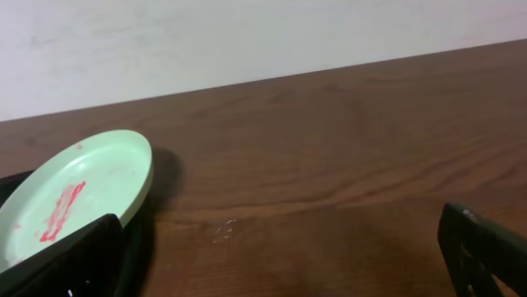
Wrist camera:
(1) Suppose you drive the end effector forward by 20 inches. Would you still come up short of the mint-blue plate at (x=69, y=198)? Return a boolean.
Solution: false
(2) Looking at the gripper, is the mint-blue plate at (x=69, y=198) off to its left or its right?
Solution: left
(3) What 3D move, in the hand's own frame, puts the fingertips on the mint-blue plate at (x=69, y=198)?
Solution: left by 9.2 inches / down by 6.5 inches / forward by 8.6 inches
